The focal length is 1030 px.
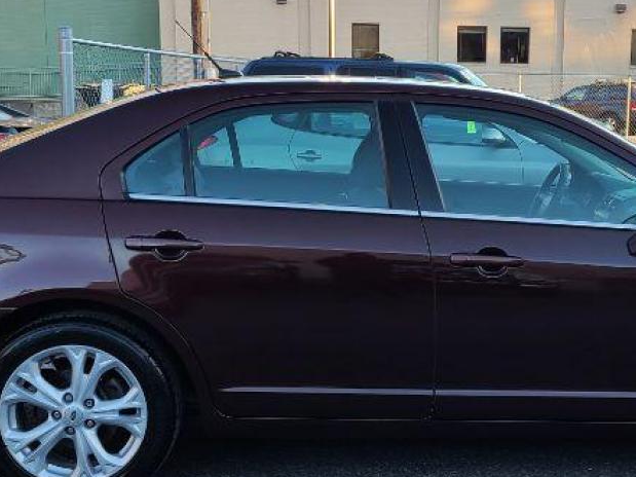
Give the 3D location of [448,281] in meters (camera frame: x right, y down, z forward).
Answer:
(0.48, 0.16, 3.73)

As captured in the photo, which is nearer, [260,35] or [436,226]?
[436,226]

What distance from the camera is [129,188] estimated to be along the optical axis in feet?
12.8

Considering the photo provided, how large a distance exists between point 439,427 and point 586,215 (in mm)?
979

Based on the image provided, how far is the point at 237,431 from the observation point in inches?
154

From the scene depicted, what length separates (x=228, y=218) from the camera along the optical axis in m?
3.84

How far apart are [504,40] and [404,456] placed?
106ft

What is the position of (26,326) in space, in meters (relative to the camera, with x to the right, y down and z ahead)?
(-1.05, 0.32, 3.91)

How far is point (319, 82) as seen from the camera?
13.2ft

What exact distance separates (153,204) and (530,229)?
4.56ft

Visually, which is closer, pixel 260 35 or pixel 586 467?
pixel 586 467

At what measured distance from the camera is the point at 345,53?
34602 millimetres

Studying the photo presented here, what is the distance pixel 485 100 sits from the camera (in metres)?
3.94

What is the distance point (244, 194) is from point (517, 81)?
30.6 meters

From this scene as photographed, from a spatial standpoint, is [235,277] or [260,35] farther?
[260,35]

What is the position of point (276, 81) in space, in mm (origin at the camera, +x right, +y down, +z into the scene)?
(-153, -605, 4038)

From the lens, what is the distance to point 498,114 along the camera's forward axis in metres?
3.95

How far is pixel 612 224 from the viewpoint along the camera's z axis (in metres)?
3.80

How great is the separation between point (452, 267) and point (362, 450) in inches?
43.9

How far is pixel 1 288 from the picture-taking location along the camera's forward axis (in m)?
3.84

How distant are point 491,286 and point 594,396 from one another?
0.58m
